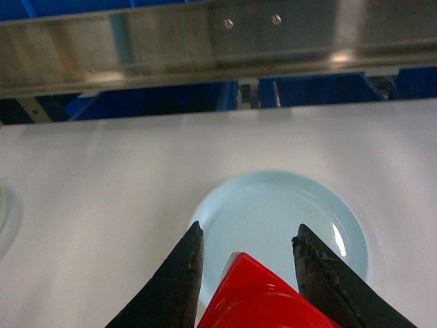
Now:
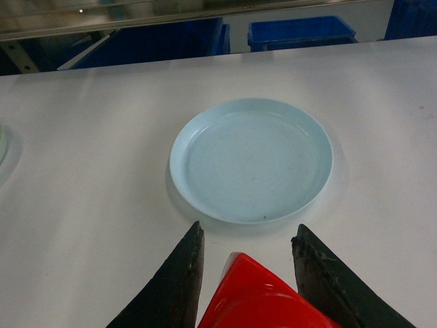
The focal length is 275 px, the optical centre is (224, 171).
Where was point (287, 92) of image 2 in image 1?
[309, 160]
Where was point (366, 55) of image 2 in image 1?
[391, 117]
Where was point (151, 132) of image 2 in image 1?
[163, 204]
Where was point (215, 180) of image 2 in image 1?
hidden
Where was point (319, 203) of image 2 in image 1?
hidden
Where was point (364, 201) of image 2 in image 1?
[408, 309]
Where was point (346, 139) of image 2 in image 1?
[379, 223]
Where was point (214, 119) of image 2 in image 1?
[232, 192]
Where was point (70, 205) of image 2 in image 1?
[72, 294]
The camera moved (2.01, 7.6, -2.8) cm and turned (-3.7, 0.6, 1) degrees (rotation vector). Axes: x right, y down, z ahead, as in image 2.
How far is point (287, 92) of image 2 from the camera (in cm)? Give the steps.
Same point in image 1: (309, 160)
Lens distortion: small
With the camera's turn undone = (309, 160) rotated by (3.7, -0.6, -1) degrees = (306, 141)
Shift in y = 141 − 92 = 49 px
Pixels from centre = 141 − 171 = -30 px
Depth = (focal length × move down − pixels from centre × move ahead) ÷ shift = (275 × 7.6 − (-30) × (-2.8)) ÷ 49 = (2090 − 84) ÷ 49 = 2006 ÷ 49 = 40.9 cm
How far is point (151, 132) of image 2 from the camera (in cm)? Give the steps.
Same point in image 1: (163, 204)
Lens distortion: small
With the camera's turn undone = (163, 204) rotated by (3.7, -0.6, -1) degrees = (161, 187)
Shift in y = 187 − 132 = 55 px
Pixels from centre = 187 − 171 = 16 px
Depth = (focal length × move down − pixels from centre × move ahead) ÷ shift = (275 × 7.6 − 16 × (-2.8)) ÷ 55 = (2090 − (-44.8)) ÷ 55 = 2134.8 ÷ 55 = 38.8 cm
